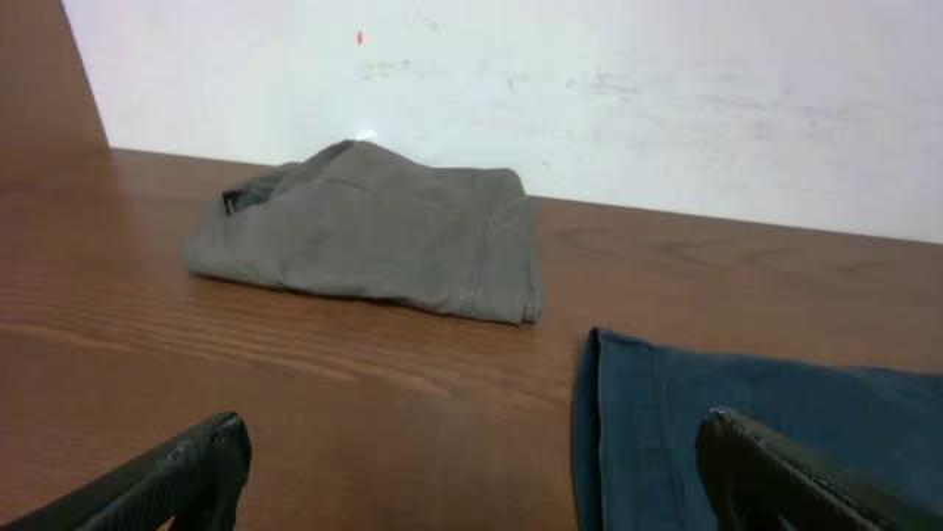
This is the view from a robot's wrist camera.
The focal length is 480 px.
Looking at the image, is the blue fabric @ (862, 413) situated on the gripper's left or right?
Right
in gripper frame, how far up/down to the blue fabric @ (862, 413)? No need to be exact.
Down: 0.15 m
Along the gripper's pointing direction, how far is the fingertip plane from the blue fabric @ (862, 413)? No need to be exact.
0.17 m
